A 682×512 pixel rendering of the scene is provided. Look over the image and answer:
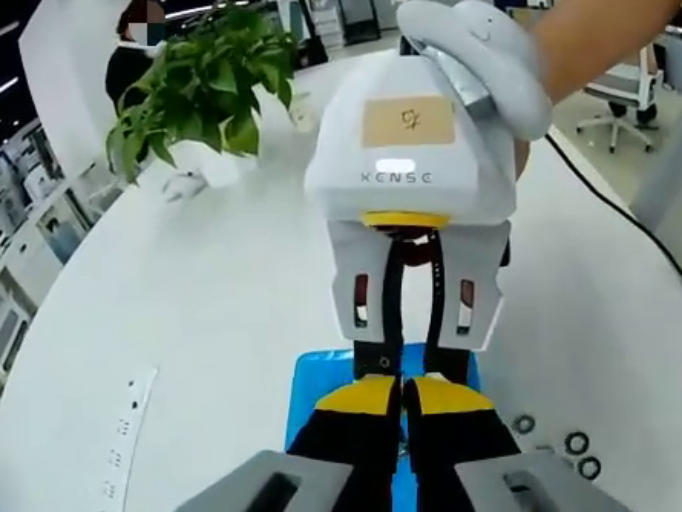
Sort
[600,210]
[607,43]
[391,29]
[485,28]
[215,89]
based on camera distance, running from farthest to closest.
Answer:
[391,29] > [215,89] > [600,210] > [607,43] > [485,28]

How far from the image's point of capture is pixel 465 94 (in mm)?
83

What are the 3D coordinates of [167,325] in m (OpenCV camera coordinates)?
(-0.224, 0.090, 0.366)

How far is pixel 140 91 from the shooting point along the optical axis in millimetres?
496

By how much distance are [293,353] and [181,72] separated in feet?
1.486

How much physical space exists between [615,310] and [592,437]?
0.394ft

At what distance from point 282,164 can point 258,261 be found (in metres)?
0.263

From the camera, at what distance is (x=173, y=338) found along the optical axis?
34.8 cm

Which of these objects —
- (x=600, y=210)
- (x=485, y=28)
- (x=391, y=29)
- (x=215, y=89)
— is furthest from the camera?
(x=391, y=29)

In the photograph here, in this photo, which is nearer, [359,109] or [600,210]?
[359,109]

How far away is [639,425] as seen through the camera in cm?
13.4

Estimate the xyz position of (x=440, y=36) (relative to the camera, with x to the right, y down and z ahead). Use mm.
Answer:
(28, -67, 78)

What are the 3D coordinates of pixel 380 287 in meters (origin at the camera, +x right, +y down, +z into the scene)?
(0.019, 0.015, 0.155)

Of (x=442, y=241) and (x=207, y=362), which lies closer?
(x=442, y=241)

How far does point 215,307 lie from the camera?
0.365m

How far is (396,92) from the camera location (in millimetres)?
85

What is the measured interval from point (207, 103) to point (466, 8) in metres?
0.474

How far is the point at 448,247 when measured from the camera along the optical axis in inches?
5.48

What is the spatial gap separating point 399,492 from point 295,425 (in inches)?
3.32

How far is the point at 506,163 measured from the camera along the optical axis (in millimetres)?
94

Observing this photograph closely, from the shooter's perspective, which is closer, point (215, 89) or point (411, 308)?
point (411, 308)

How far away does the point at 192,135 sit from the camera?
42.9cm

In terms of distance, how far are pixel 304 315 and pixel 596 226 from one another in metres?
0.332
